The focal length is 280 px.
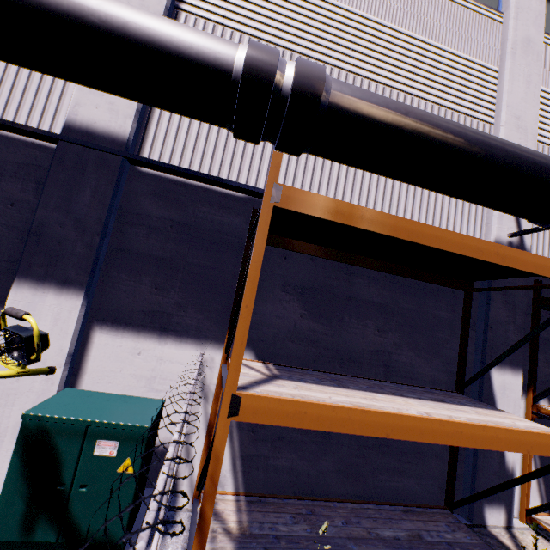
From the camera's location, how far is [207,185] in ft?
15.6

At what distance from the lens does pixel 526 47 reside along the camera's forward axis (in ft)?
20.8

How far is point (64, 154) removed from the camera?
4.16 meters

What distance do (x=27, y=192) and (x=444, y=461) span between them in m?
8.50

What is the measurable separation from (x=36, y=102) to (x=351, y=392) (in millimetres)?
6474

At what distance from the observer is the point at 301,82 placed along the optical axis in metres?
3.46

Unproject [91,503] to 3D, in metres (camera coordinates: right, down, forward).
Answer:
(-1.98, 2.46, 2.97)

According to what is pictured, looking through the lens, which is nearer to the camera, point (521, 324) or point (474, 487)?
point (474, 487)

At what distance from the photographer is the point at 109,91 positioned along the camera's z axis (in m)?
3.64

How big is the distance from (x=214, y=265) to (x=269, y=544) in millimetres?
3887

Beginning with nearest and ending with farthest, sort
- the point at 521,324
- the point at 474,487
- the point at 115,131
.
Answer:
the point at 115,131 < the point at 474,487 < the point at 521,324

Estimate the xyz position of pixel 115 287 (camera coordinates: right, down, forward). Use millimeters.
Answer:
(-2504, 196, 4320)

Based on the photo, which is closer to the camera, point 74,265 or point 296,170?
point 74,265

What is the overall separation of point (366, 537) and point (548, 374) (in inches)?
203

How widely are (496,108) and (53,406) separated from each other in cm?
969

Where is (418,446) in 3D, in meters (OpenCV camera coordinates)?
(2.64, 3.17, 5.08)

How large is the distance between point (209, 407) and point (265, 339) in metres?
1.41

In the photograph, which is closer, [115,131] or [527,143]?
[115,131]

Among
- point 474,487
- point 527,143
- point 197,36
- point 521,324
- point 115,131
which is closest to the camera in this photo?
point 197,36

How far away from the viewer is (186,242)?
15.1ft

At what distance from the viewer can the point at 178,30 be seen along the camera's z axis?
3.31 meters

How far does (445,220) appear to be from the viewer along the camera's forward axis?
5.68 meters

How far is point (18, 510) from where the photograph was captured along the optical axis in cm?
283
